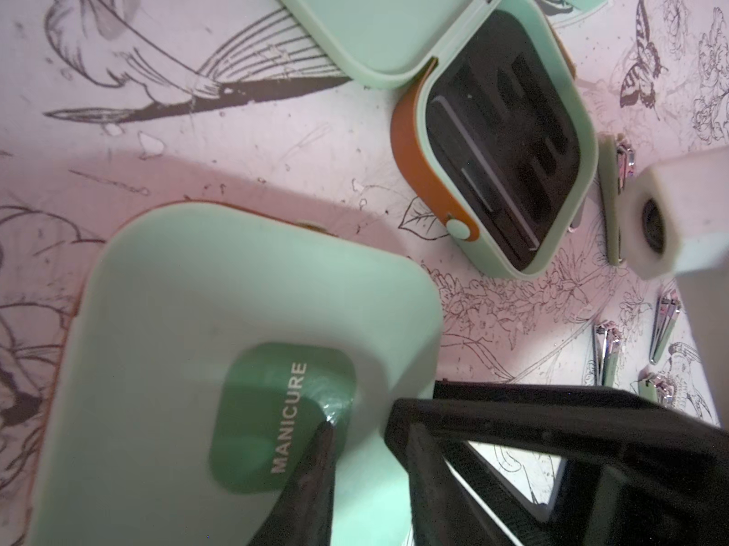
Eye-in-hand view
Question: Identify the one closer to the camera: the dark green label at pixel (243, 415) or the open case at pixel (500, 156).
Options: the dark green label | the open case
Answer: the dark green label

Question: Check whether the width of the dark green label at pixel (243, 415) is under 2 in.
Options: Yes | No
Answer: Yes

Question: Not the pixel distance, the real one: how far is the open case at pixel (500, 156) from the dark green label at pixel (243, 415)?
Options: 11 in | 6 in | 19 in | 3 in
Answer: 6 in

